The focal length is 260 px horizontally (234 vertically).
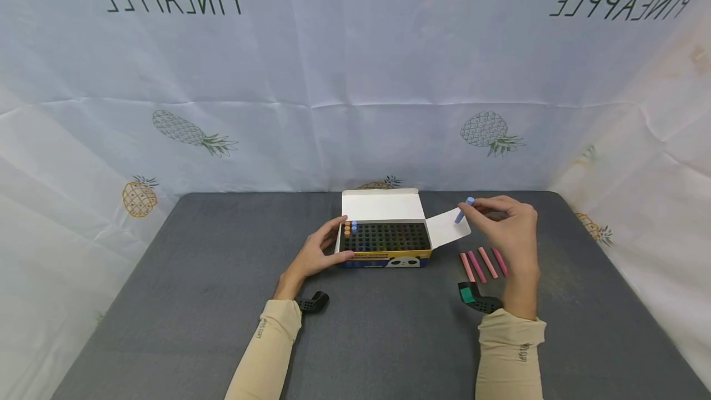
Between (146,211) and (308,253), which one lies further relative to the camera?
(146,211)

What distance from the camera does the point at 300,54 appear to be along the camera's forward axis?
15.17 inches

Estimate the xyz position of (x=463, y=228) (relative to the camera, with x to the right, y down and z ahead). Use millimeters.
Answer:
(194, 57, 461)

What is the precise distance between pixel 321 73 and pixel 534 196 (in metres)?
0.634

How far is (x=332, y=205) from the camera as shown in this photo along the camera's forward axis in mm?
653

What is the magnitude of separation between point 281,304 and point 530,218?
16.11 inches

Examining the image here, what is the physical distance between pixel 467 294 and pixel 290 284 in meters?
0.292

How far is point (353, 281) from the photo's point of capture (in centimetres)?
51.4

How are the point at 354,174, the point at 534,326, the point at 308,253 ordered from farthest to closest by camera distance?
1. the point at 354,174
2. the point at 308,253
3. the point at 534,326

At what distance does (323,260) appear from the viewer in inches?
18.73

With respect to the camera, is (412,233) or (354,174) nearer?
(412,233)

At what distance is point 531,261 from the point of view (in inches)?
13.63

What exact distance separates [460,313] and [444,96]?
0.440 m

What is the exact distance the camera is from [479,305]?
36.5 centimetres

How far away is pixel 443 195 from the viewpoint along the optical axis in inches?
26.77

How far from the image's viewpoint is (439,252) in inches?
21.80

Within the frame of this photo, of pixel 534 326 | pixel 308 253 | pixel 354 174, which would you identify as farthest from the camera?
pixel 354 174

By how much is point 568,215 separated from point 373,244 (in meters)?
0.513

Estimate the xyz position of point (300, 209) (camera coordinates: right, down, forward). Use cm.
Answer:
(-14.1, 2.6, 64.7)

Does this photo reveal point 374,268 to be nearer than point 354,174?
Yes

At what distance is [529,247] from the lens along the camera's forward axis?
349 millimetres

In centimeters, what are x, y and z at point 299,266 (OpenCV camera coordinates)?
(-10.5, 13.8, 47.7)

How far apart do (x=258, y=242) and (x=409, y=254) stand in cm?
33.1
